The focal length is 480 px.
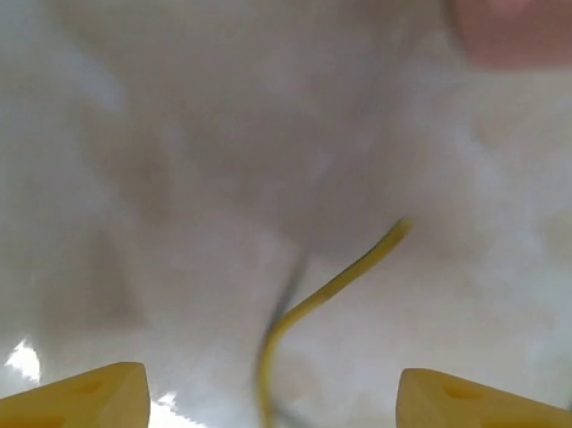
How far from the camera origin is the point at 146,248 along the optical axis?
0.339 feet

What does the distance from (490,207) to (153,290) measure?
8.5 cm

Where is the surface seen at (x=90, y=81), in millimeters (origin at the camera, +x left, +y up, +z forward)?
(39, 26, 94)

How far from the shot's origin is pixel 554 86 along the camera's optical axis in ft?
0.398

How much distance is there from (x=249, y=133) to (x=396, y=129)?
0.114 feet

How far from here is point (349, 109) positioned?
0.109 meters

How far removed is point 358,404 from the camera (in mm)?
126

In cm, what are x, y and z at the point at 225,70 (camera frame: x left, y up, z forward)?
(1.3, 3.0, 10.0)

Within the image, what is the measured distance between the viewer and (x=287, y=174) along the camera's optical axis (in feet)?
0.355

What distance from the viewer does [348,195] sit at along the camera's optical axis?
113 mm

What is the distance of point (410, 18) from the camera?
10.8cm

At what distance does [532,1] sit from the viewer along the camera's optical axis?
0.276 ft

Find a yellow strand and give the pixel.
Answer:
(308, 302)

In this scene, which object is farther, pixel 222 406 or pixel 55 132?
pixel 222 406

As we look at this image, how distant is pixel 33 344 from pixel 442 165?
10.2cm

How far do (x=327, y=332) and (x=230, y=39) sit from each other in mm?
71

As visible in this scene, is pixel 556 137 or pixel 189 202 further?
pixel 556 137

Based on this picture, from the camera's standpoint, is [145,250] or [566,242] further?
[566,242]
